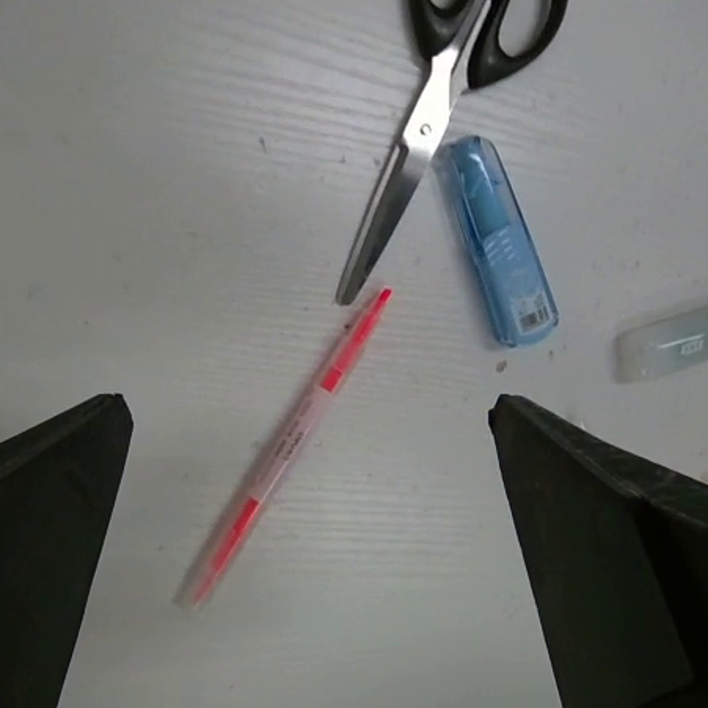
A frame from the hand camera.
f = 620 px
distance from fingertips to the pen near [278, 457]: 9 cm
